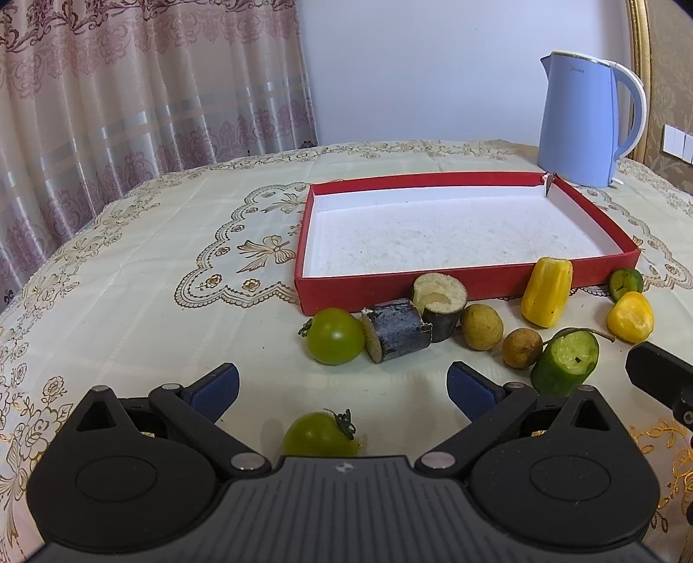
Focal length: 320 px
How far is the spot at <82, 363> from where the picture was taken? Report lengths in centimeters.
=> 21.0 centimeters
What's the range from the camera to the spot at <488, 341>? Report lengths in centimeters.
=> 18.4 centimeters
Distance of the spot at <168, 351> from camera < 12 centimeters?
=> no
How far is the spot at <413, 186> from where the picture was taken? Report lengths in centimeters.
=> 36.4 centimeters
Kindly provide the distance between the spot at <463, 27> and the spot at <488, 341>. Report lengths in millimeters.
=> 1260 millimeters
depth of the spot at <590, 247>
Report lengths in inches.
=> 10.6 inches
